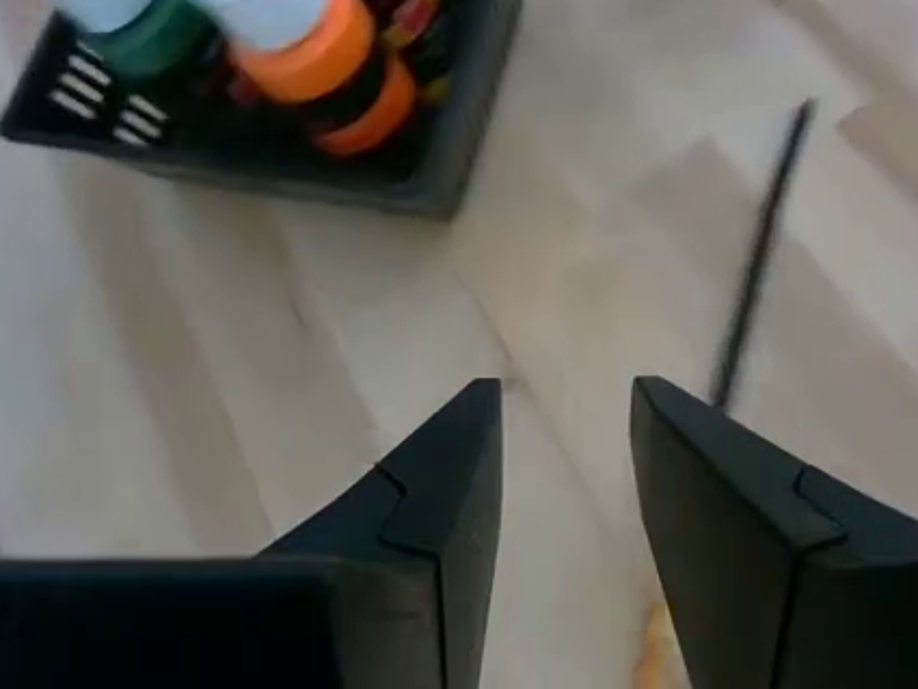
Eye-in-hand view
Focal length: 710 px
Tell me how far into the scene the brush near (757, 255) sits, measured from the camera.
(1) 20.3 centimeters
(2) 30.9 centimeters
1
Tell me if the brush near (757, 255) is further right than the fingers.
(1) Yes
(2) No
1
